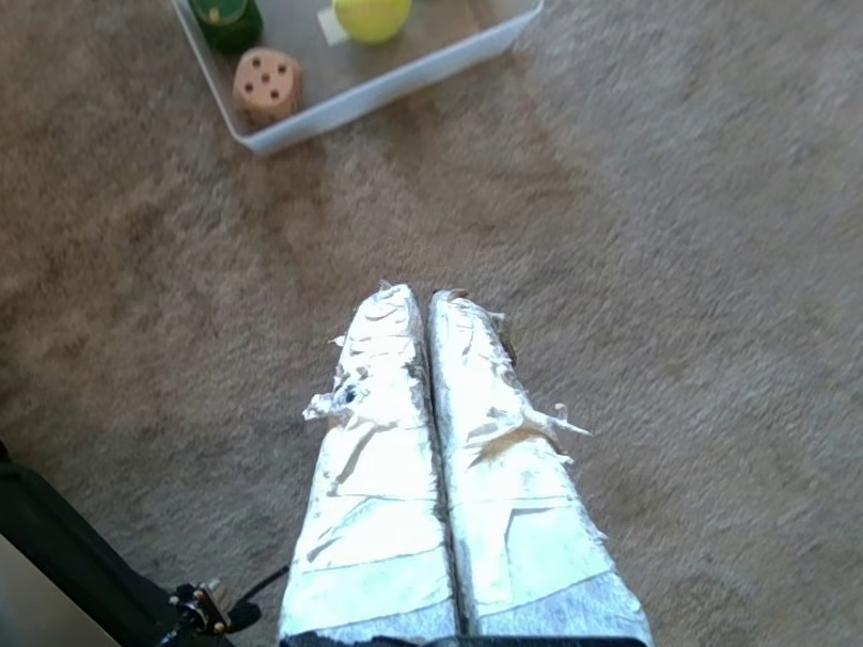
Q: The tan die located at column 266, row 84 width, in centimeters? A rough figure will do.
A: 6 cm
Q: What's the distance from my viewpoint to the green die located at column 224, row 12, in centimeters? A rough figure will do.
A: 55 cm
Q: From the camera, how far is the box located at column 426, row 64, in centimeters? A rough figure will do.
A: 55 cm
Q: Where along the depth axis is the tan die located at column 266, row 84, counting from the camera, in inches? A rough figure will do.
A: 22 in
